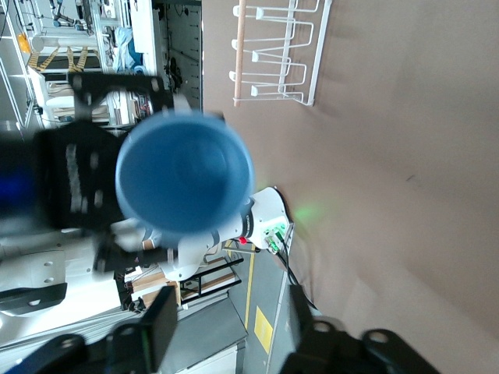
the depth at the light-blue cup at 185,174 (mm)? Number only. 190
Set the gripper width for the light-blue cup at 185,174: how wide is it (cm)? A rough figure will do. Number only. 8
